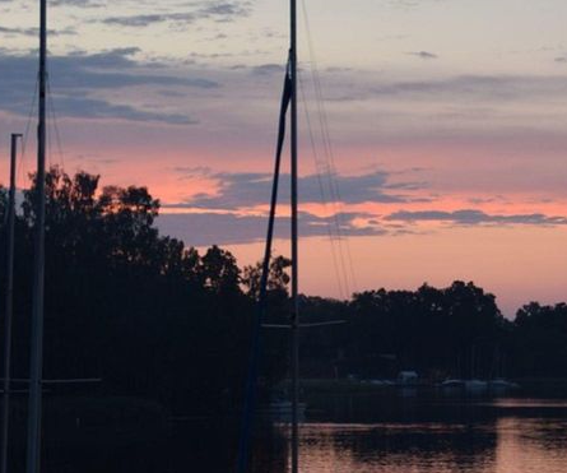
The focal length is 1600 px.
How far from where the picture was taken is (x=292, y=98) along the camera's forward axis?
33.1 m

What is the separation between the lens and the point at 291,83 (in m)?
33.2

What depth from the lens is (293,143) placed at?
33650 millimetres

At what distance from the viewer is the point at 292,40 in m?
33.7
